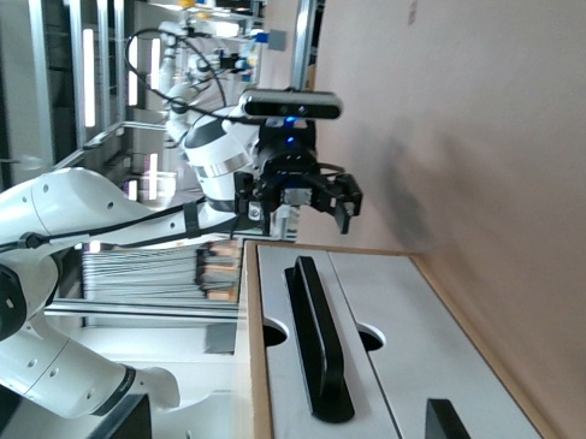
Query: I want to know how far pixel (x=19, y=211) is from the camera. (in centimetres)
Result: roughly 65.4 cm
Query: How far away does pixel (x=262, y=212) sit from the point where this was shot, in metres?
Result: roughly 0.547 m
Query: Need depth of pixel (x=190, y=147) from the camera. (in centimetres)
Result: roughly 69.8 cm
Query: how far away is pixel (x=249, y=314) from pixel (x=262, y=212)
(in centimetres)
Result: roughly 18.5 cm
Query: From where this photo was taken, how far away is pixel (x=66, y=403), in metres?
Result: roughly 0.750 m
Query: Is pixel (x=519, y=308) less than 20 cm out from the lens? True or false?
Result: false
